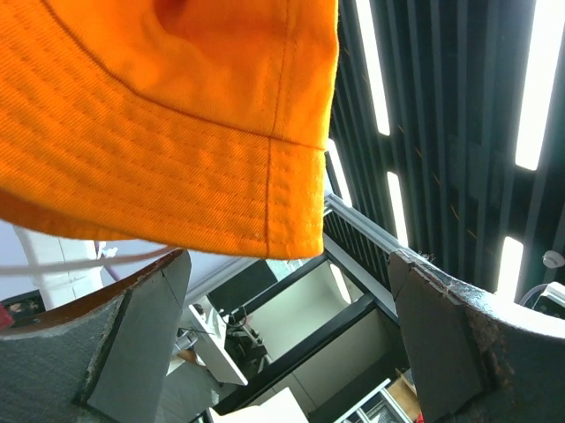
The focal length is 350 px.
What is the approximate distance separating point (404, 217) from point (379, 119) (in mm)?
1024

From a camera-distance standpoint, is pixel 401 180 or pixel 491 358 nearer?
pixel 491 358

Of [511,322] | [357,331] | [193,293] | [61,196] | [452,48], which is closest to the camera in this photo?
[511,322]

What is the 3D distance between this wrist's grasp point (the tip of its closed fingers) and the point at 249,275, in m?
0.940

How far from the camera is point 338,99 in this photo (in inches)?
121.56

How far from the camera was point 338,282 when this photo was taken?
5044 millimetres

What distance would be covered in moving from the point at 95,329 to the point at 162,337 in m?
0.044

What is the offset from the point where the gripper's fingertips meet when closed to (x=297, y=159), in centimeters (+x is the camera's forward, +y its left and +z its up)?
(-2.1, -0.3, 3.9)

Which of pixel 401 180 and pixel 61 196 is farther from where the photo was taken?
pixel 401 180

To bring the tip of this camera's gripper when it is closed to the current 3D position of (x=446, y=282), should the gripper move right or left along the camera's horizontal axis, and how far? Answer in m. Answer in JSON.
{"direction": "right", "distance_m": 0.046}

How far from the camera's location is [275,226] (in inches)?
4.85

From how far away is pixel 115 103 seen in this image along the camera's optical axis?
104 mm

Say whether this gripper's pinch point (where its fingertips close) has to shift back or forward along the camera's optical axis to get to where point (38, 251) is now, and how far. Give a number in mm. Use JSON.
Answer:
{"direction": "forward", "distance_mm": 205}

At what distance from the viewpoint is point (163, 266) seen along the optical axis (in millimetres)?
121

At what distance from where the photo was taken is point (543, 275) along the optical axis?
2143 millimetres

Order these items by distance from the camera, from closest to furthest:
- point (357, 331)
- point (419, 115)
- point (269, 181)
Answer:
point (269, 181)
point (419, 115)
point (357, 331)

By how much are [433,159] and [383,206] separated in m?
1.027

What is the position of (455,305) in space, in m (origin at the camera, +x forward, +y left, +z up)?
(0.089, -0.044, -0.024)

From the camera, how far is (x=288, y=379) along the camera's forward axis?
4.216 metres

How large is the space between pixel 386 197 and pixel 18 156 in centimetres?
342.9

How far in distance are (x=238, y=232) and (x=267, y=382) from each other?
4549mm

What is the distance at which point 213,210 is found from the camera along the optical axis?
4.55 inches

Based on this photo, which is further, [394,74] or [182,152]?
[394,74]

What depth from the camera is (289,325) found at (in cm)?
483.1

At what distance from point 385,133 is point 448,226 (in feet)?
2.969

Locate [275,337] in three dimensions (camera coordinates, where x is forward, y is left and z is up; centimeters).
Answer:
(478.9, 15.5, -174.1)

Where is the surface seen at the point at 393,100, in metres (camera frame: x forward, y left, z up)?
(2.518, -0.779, 0.823)
